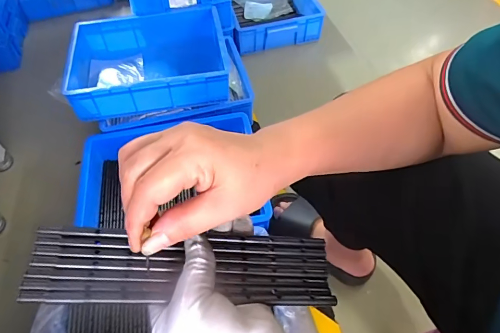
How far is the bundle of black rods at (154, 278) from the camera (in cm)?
27.5
